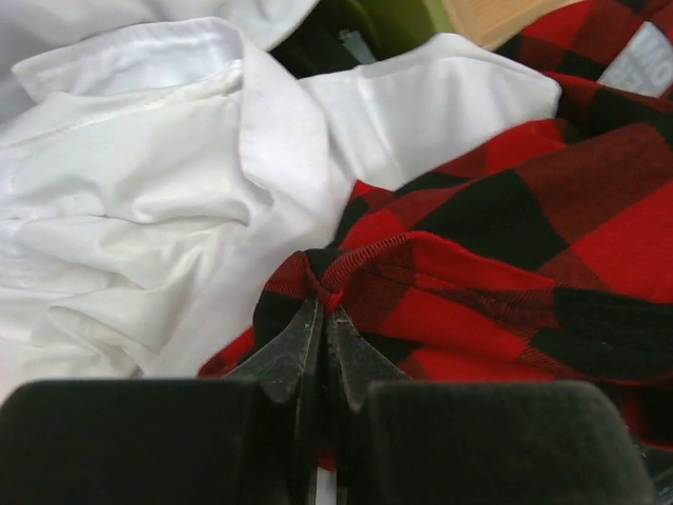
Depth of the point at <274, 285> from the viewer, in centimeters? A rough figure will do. 15
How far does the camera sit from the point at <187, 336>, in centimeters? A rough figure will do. 17
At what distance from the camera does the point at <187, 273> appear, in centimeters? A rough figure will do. 17
